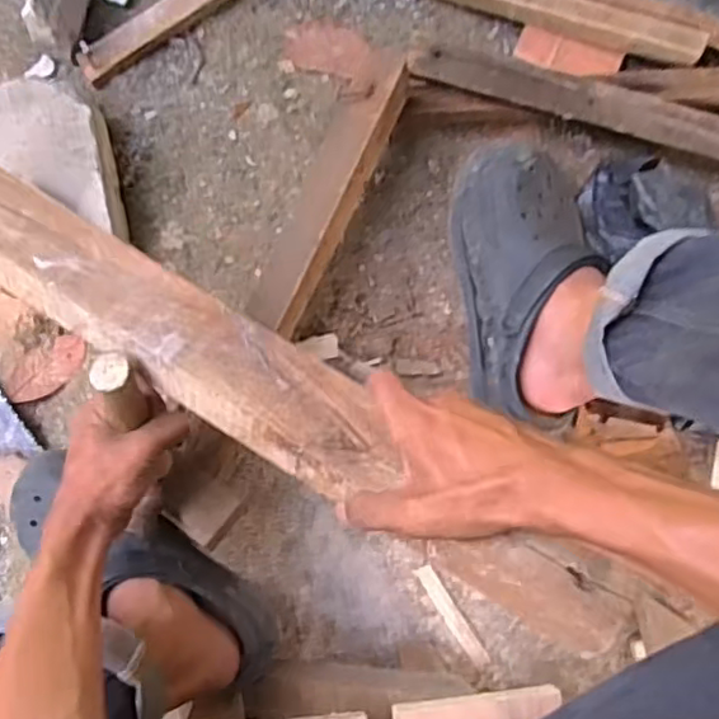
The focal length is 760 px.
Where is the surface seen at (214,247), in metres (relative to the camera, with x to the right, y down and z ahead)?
(-0.158, -0.111, 0.798)

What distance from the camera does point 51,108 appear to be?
72.9 cm

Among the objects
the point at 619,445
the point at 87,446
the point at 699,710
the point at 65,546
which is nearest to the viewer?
the point at 699,710

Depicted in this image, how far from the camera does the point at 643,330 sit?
608mm

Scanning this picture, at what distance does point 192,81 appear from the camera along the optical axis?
82.1cm

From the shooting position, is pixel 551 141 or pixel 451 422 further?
pixel 551 141

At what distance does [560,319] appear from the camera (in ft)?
2.265

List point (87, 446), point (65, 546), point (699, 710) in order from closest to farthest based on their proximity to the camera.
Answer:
point (699, 710) → point (65, 546) → point (87, 446)

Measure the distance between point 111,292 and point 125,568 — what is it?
0.792 ft

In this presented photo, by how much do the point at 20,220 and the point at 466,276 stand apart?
41.5 cm

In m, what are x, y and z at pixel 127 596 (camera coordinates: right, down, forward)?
(-0.186, 0.189, 0.560)

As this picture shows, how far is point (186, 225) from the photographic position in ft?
2.626

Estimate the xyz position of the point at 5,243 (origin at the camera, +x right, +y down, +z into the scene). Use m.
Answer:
(-0.233, -0.073, 0.480)

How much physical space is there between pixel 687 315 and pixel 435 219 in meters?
0.306

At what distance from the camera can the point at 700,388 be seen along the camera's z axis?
55.0 cm

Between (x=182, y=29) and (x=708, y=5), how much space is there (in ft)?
1.612

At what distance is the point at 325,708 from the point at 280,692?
43 mm

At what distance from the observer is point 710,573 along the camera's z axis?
33.3cm

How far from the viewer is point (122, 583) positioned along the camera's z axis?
571mm

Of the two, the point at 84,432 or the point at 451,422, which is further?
the point at 84,432

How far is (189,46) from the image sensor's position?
825mm

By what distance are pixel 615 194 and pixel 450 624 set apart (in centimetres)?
44.6

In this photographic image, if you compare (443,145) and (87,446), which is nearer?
(87,446)
